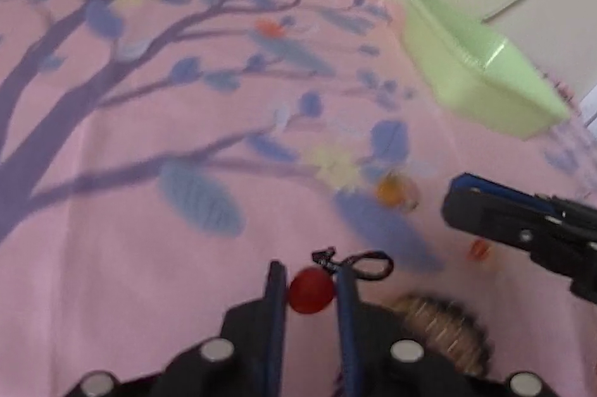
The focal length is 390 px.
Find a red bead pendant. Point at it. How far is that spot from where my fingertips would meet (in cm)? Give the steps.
Where the fingertips would meet: at (306, 288), depth ≈ 13.1 cm
Red bead pendant: at (311, 292), depth ≈ 12.2 cm
Ahead = object depth − fingertip depth = 12.2 − 13.1 = -0.9 cm
Right of the fingertips ≈ 0.1 cm
Down from the fingertips ≈ -0.1 cm
Distance = √(ahead² + right² + down²) = √((-0.9)² + 0.1² + (-0.1)²) = 0.9 cm
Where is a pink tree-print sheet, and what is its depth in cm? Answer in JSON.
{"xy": [81, 229], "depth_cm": 13.3}
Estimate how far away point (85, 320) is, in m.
0.114
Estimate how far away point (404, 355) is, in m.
0.076
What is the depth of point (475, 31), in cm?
41.9
